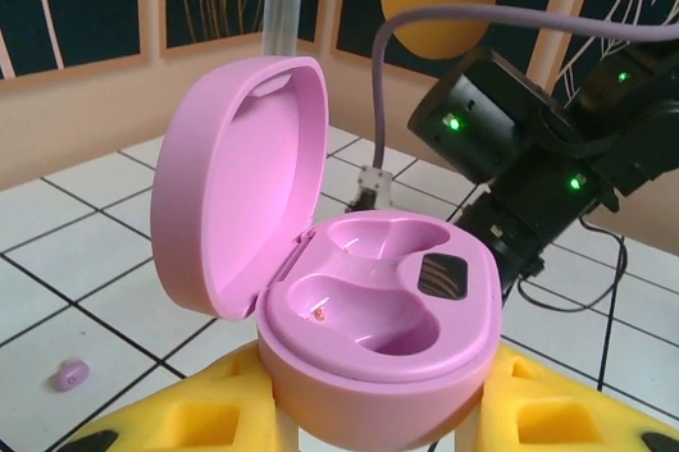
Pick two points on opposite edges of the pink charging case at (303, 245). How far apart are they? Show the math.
Real size: about 5.9 cm
Edges: (179, 109), (461, 418)
Size in pixels = sqrt((461 - 179)^2 + (418 - 109)^2) = 418 px
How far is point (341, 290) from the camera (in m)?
0.089
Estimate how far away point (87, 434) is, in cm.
6.3
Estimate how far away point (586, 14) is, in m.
0.656
